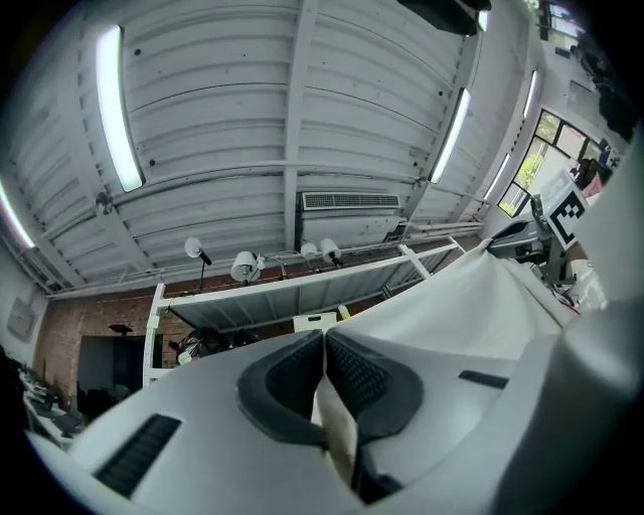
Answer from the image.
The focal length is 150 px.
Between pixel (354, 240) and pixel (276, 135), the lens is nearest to pixel (276, 135).
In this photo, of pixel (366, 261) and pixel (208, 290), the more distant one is pixel (366, 261).
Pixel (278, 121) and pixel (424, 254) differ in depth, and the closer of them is pixel (278, 121).
